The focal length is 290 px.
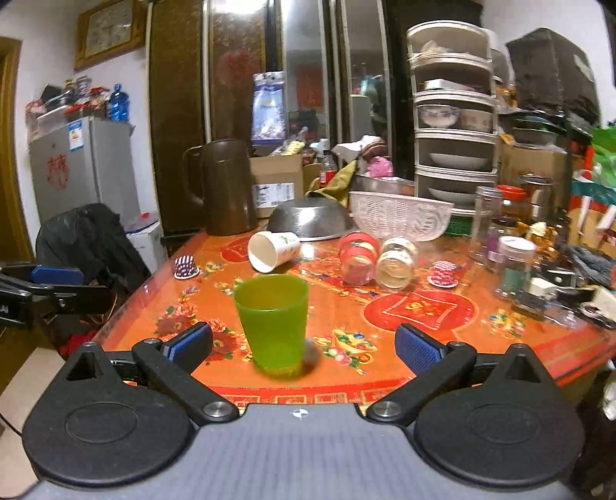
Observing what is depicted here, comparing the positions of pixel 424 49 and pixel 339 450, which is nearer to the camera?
pixel 339 450

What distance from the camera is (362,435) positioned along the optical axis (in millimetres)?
48

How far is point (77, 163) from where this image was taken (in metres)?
1.073

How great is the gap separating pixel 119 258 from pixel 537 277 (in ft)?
4.360

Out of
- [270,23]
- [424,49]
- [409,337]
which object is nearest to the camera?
[409,337]

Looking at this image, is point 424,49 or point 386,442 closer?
point 386,442

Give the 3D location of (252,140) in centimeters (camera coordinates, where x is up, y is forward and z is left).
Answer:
(51.2, 118.6, 22.5)

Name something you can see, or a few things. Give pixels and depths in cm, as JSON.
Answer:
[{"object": "white paper cup", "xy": [271, 250], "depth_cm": 48.1}]

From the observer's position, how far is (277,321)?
24.2cm

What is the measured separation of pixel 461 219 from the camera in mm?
627

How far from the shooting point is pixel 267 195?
0.858 metres

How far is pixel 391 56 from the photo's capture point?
1.106 meters

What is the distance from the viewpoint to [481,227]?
0.478 m

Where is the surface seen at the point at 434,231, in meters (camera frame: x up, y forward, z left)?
(0.050, 0.537, -0.265)

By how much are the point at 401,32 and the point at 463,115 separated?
93.5 centimetres

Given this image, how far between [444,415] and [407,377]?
0.236 meters

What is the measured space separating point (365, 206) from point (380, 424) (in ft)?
1.798

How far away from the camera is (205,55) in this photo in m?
1.055
